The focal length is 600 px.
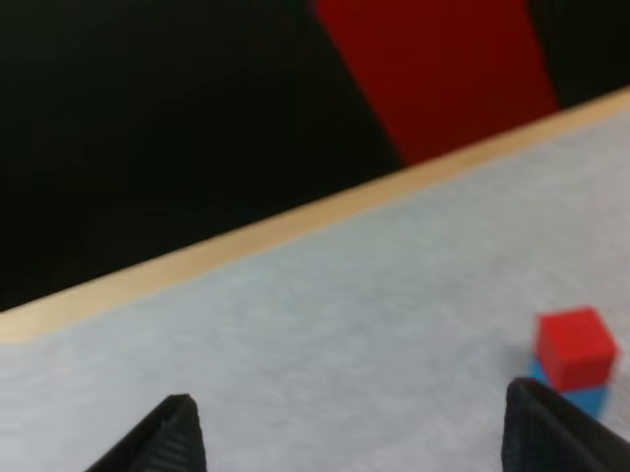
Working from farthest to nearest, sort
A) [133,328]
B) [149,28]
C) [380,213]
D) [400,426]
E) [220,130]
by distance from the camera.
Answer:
[220,130]
[149,28]
[380,213]
[133,328]
[400,426]

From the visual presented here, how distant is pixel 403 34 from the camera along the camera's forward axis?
84.3 cm

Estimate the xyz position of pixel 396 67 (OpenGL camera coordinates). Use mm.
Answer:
(100, 261, -873)

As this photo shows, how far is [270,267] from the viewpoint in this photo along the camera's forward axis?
0.57 m

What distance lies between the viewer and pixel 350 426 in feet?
1.47

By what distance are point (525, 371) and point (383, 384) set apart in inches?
4.23

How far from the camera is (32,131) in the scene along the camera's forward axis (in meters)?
0.74

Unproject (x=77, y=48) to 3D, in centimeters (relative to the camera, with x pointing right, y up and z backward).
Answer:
(-28.7, 22.8, -69.3)

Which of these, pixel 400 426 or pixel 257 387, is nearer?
pixel 400 426

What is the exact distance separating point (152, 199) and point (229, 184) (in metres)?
0.11

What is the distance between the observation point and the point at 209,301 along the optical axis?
0.55 m

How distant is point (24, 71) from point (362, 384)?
53.1cm

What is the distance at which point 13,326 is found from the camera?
0.57 meters

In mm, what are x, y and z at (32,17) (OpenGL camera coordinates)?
(-320, 250, -655)

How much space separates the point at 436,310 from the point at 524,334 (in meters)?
0.07

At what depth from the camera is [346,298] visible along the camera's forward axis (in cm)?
53.3

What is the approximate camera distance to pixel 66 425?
484 mm

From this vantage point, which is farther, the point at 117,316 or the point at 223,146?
the point at 223,146

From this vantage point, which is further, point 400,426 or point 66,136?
point 66,136

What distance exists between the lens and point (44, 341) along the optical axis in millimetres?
548

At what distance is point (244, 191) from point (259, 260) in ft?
1.13

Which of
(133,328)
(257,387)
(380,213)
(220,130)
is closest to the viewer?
(257,387)

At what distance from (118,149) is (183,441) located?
759mm
